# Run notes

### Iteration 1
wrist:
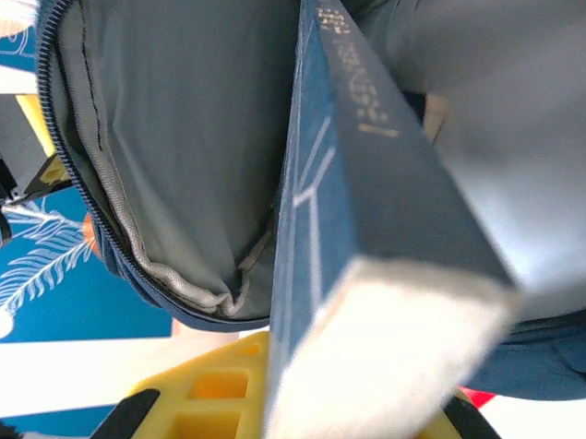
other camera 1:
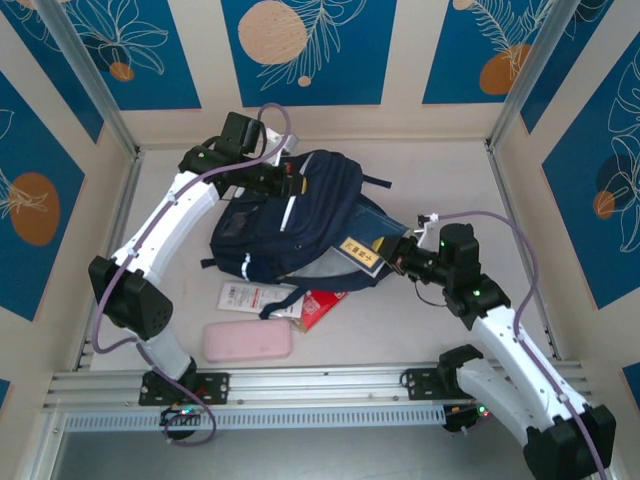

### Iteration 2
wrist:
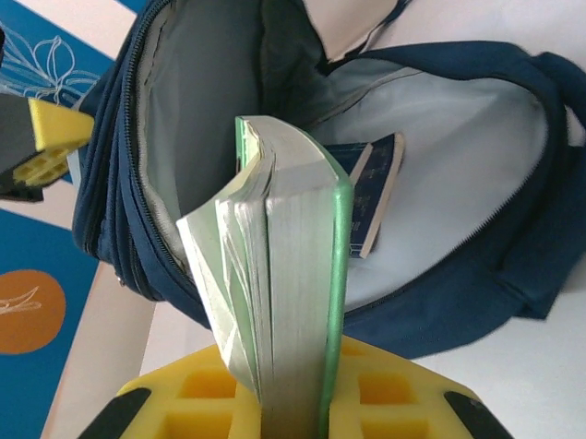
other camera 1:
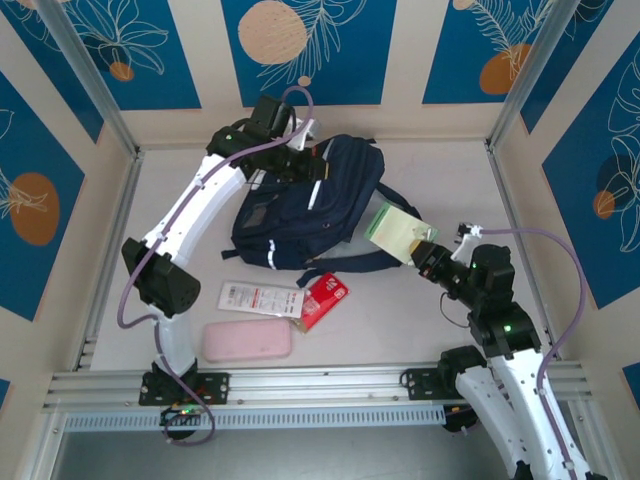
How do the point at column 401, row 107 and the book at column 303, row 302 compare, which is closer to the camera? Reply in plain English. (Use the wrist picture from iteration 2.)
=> the book at column 303, row 302
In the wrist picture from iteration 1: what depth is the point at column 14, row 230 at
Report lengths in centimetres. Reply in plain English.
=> The point at column 14, row 230 sits about 66.9 cm away.
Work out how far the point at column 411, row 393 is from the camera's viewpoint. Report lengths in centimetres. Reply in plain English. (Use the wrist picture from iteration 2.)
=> The camera is 6.6 cm from the point at column 411, row 393.
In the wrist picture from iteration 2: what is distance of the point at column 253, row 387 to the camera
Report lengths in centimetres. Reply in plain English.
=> 6.4 cm or so.
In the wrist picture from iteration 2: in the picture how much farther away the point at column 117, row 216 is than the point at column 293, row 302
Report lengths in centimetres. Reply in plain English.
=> 14.3 cm behind.
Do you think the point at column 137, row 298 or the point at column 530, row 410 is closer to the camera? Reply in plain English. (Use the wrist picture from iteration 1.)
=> Looks like the point at column 530, row 410.
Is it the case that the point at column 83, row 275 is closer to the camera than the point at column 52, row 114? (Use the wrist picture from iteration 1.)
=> No.
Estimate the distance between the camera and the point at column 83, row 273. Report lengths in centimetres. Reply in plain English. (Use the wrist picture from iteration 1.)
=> 70.8 cm or so.
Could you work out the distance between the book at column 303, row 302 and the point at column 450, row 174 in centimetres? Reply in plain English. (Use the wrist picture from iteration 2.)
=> Around 33.8 cm, point to point.
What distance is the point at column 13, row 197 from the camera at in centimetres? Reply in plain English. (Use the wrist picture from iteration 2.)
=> Close to 27.0 cm.
